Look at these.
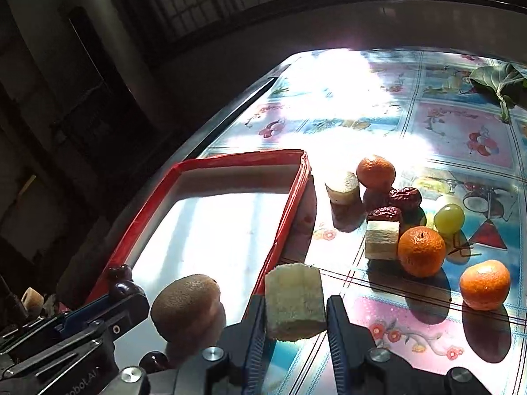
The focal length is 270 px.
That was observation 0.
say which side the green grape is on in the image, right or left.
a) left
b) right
b
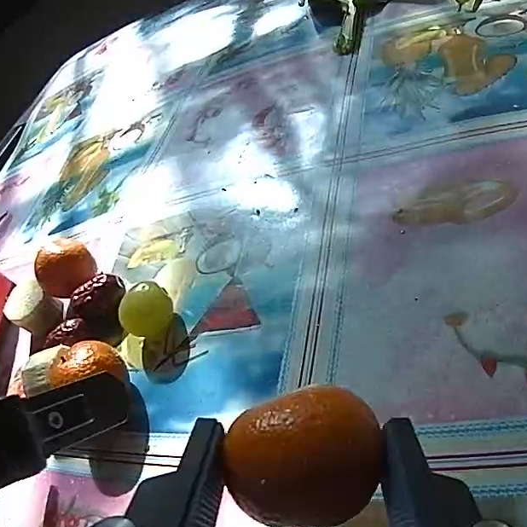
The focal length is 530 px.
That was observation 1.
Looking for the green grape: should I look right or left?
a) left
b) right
a
